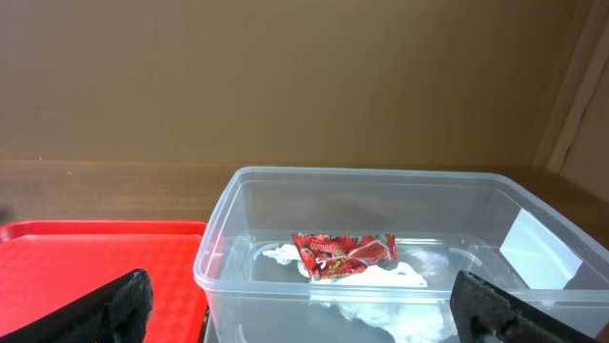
Depth to the point at (582, 83), please. Tell me briefly.

I'd estimate 0.551 m.

What distance separates the point at (211, 327) from the camera? Tell me briefly.

It's roughly 0.278 m from the lens.

Please report the distance between the lens and the point at (585, 276). Tell me briefly.

It's about 0.259 m away.

The point at (198, 259) is how far from the camera? Tell me briefly.

Its depth is about 0.223 m.

The point at (32, 170) is how far from the camera? Tell me briefly.

Estimated at 0.564 m.

